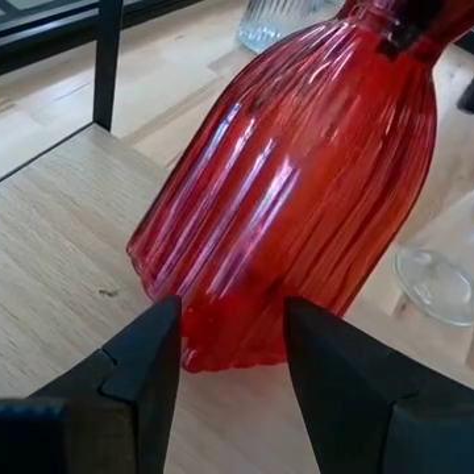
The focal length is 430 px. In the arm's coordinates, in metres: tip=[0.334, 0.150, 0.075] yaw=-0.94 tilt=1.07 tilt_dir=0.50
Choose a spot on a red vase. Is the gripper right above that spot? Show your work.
Red vase: pixel (274, 217)
Going straight down, the gripper lands at: (239, 315)
Gap right in the image ≈ 0.002 m
Gap up in the image ≈ 0.013 m
Image right, in the arm's axes = (cos(yaw), sin(yaw)) = (cos(-0.94), sin(-0.94)) = (0.590, -0.808)
Image up, in the arm's axes = (-sin(yaw), cos(yaw)) = (0.808, 0.590)
Move = gap right · image right + gap up · image up = 0.002 · (0.590, -0.808) + 0.013 · (0.808, 0.590) = (0.012, 0.006) m
New position = tip + move = (0.334, 0.150) + (0.012, 0.006) = (0.346, 0.156) m
Length of the move = √(0.012² + 0.006²) = 0.013 m
Lined up (within 0.02 m)? 0.013 < 0.02, so yes
